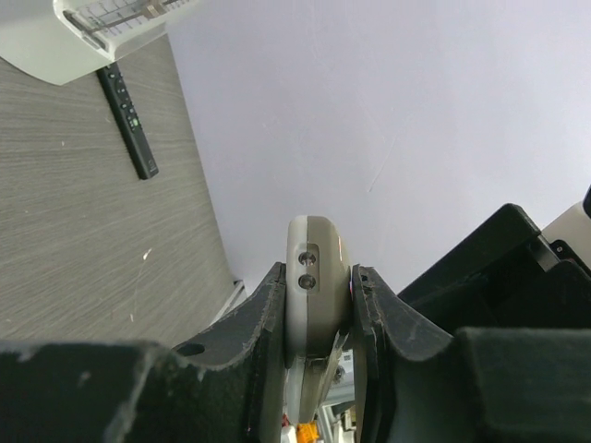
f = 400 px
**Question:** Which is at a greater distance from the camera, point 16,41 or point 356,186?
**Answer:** point 356,186

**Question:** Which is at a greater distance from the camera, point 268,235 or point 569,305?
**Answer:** point 268,235

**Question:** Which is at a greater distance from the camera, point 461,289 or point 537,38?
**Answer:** point 537,38

